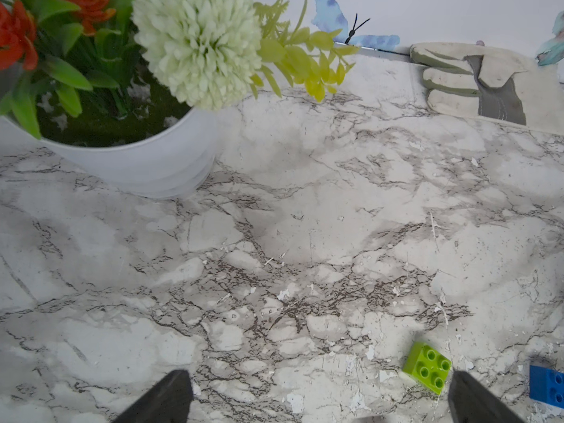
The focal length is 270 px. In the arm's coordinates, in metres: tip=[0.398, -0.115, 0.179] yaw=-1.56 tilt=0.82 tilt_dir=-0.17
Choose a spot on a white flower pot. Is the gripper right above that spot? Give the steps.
White flower pot: pixel (158, 168)
Where the gripper would land: (281, 350)
Error right in the image ≈ -0.098 m
Error up in the image ≈ 0.116 m
Image right, in the arm's axes = (cos(yaw), sin(yaw)) = (cos(-1.56), sin(-1.56)) = (0.011, -1.000)
Image up, in the arm's axes = (-sin(yaw), cos(yaw)) = (1.000, 0.011)
Move = error right × image right + error up × image up = -0.098 × (0.011, -1.000) + 0.116 × (1.000, 0.011) = (0.115, 0.099) m
Goal = tip + move = (0.398, -0.115) + (0.115, 0.099) = (0.513, -0.016) m
Distance to move = √(0.115² + 0.099²) = 0.152 m
Lined up (within 0.02 m)? 0.152 ≥ 0.02, so no
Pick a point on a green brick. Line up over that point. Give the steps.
Green brick: pixel (426, 365)
Where the gripper would land: (281, 350)
Error right in the image ≈ 0.133 m
Error up in the image ≈ -0.011 m
Image right, in the arm's axes = (cos(yaw), sin(yaw)) = (cos(-1.56), sin(-1.56)) = (0.011, -1.000)
Image up, in the arm's axes = (-sin(yaw), cos(yaw)) = (1.000, 0.011)
Move = error right × image right + error up × image up = 0.133 × (0.011, -1.000) + (-0.011) × (1.000, 0.011) = (-0.010, -0.133) m
Goal = tip + move = (0.398, -0.115) + (-0.010, -0.133) = (0.388, -0.248) m
Distance to move = √((-0.010)² + (-0.133)²) = 0.133 m
Lined up before the move (within 0.02 m)? 0.133 ≥ 0.02, so no
